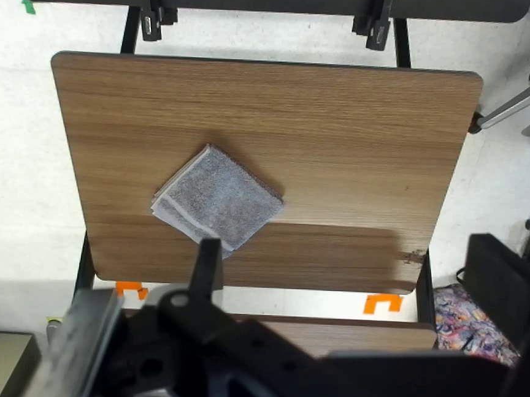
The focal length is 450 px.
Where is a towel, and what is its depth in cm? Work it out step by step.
Position in the image: (213, 201)
Edges: (175, 173), (254, 233)
Span in pixels = sqrt((254 - 175)**2 + (233 - 173)**2) = 99 px
Actual span ~ 16.3 cm
Depth = focal length * actual span / span in pixels = 450 * 16.3 / 99 = 74.1 cm
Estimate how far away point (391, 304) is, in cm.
172.3
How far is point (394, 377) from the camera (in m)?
0.09
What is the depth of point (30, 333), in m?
2.11
